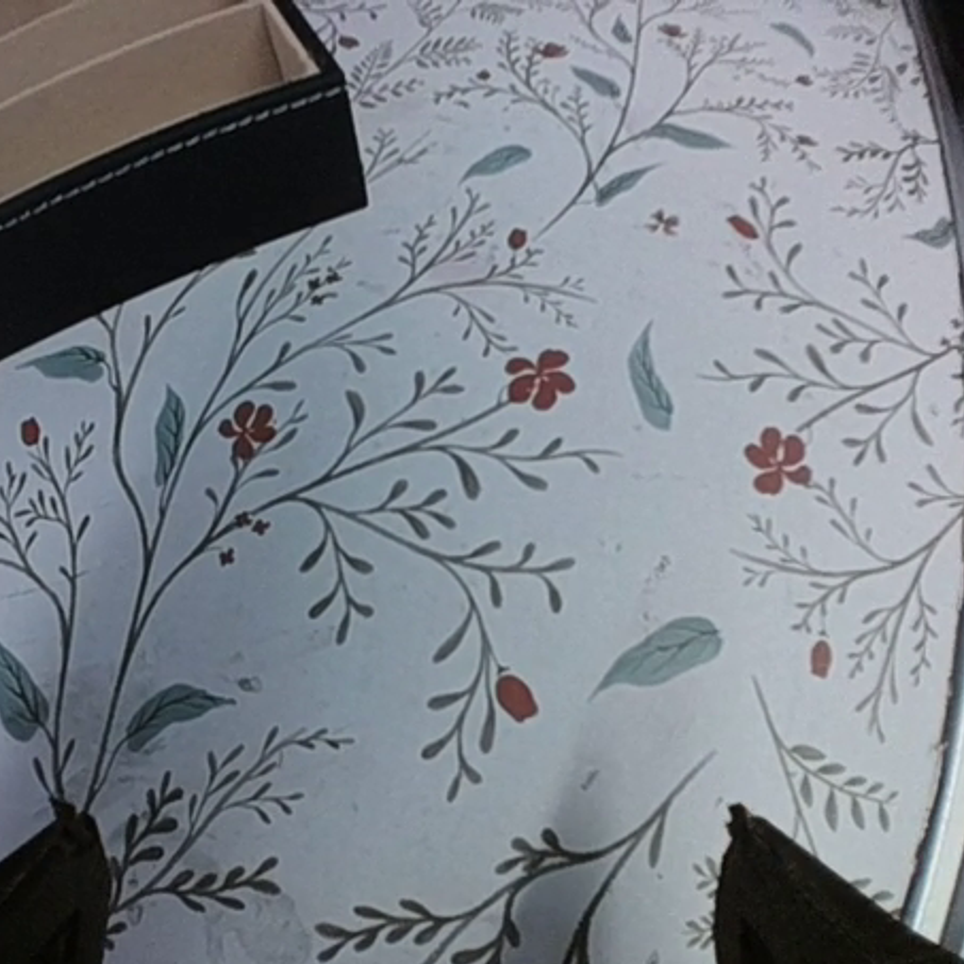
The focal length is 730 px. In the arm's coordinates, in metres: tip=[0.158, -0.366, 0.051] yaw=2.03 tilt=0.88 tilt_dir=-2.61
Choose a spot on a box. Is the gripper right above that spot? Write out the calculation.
Box: at (37, 160)
Where the gripper would land: (427, 851)
Gap right in the picture ≈ -0.126 m
Gap up in the picture ≈ 0.195 m
Picture right, in the arm's axes = (cos(yaw), sin(yaw)) = (cos(2.03), sin(2.03)) = (-0.443, 0.896)
Picture up, in the arm's axes = (-sin(yaw), cos(yaw)) = (-0.896, -0.443)
Move = gap right × picture right + gap up × picture up = -0.126 × (-0.443, 0.896) + 0.195 × (-0.896, -0.443) = (-0.119, -0.199) m
Goal = tip + move = (0.158, -0.366) + (-0.119, -0.199) = (0.039, -0.565) m
Length of the move = √((-0.119)² + (-0.199)²) = 0.232 m
Lined up (within 0.02 m)? 0.232 ≥ 0.02, so no
